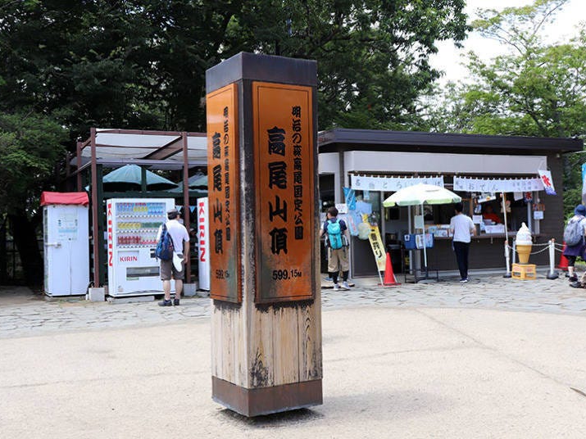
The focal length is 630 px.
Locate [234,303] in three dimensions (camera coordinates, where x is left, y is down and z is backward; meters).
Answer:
(0.46, 0.66, -4.99)

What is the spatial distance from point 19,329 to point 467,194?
12.2 metres

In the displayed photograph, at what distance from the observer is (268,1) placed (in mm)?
21151

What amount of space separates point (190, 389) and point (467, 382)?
2632 millimetres

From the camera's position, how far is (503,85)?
97.6 feet

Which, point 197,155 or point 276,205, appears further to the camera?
point 197,155

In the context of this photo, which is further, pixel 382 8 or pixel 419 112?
pixel 419 112

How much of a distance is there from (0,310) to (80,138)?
27.5 ft

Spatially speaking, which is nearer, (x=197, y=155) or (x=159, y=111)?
(x=197, y=155)

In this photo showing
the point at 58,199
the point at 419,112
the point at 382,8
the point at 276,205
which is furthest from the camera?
the point at 419,112

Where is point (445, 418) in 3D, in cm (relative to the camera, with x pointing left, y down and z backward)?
(-118, 154, -492)

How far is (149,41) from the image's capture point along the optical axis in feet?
69.6

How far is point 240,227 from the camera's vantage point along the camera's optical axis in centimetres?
497

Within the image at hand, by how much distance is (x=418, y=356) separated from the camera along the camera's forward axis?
23.7 ft

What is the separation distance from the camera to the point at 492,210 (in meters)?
18.2

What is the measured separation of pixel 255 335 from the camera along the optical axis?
4869mm

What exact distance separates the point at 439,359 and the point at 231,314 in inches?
119

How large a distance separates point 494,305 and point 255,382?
290 inches

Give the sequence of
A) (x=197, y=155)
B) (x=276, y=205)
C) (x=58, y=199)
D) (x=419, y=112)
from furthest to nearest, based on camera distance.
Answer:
(x=419, y=112), (x=197, y=155), (x=58, y=199), (x=276, y=205)

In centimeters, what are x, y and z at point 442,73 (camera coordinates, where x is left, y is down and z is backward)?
(-549, -535, -2327)

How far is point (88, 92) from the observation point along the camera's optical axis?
18.4 m

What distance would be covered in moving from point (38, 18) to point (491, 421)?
19.1m

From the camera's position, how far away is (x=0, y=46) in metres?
17.8
